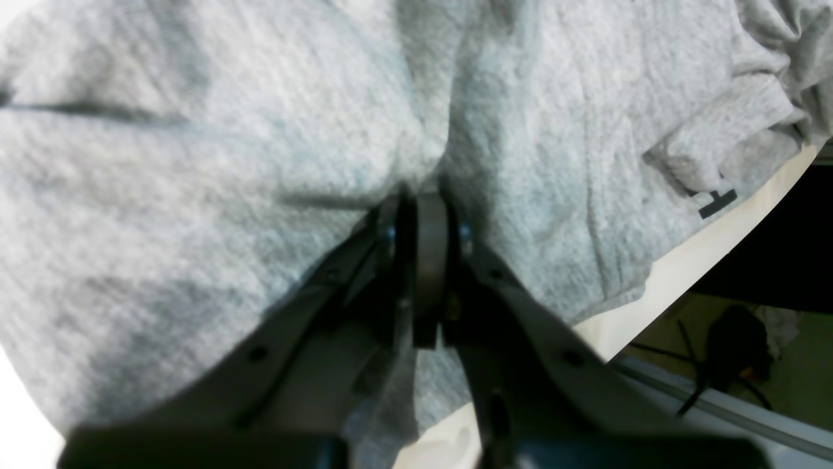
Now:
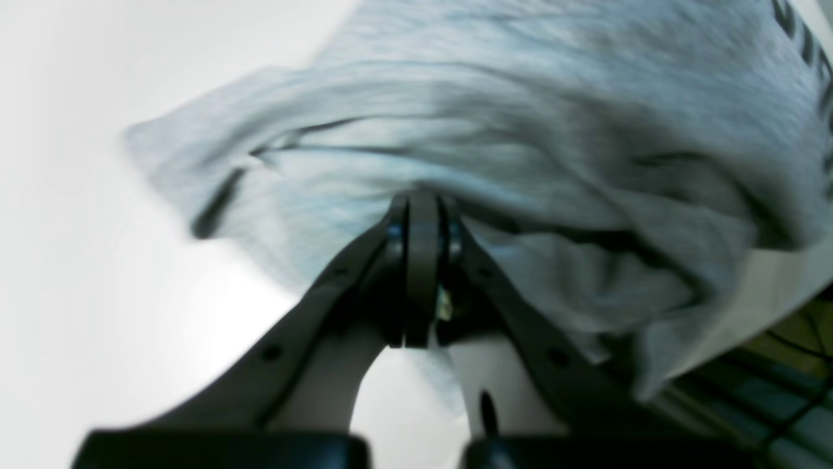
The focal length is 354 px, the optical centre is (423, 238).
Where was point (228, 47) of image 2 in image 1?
out of view
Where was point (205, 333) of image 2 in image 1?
out of view
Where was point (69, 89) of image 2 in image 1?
out of view
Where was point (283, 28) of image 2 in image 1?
out of view
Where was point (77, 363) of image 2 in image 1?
out of view
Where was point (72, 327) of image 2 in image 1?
out of view
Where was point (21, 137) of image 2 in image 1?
out of view
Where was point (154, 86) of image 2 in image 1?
out of view
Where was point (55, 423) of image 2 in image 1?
out of view
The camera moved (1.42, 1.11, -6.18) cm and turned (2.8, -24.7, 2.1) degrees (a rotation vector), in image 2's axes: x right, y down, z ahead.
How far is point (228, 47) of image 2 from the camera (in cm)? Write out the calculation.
Match in image 1: out of view, so can't triangulate
Depth by eye ≈ 17.2 cm
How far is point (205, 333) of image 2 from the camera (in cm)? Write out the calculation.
Match in image 1: out of view, so can't triangulate
Depth by eye ≈ 18.5 cm
